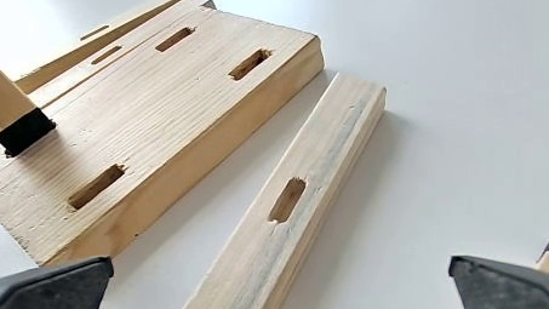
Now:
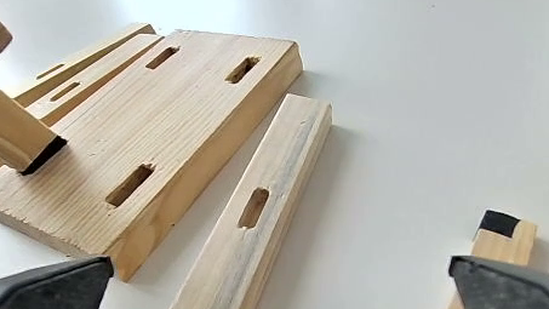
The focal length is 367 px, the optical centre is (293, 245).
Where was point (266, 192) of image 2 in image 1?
[302, 183]
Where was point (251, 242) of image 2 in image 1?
[281, 238]
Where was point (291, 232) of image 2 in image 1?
[326, 229]
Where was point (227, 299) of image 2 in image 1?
[248, 299]
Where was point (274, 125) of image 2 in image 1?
[320, 108]
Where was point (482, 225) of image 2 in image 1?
out of view
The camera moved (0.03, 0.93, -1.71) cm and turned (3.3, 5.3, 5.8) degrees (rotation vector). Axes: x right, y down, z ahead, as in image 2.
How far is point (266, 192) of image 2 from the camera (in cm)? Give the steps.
Match in image 1: (302, 183)
Lens distortion: small
With the camera's turn undone = (302, 183) rotated by (-3.3, -5.3, -5.8) degrees = (263, 206)
Disparity in y = 206 - 192 = 14 px
Pixels from centre = 206 - 245 = -39 px
Depth = (focal length × move down - pixels from centre × move ahead) / disparity = (367 × 0.93 - (-39) × (-1.71)) / 14 = (341.31 - 66.69) / 14 = 274.62 / 14 = 19.6 cm
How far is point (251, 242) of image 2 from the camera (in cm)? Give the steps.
Match in image 1: (281, 238)
Lens distortion: small
With the camera's turn undone = (281, 238) rotated by (-3.3, -5.3, -5.8) degrees = (247, 262)
Disparity in y = 262 - 242 = 20 px
Pixels from centre = 262 - 245 = 17 px
Depth = (focal length × move down - pixels from centre × move ahead) / disparity = (367 × 0.93 - 17 × (-1.71)) / 20 = (341.31 - (-29.07)) / 20 = 370.38 / 20 = 18.5 cm
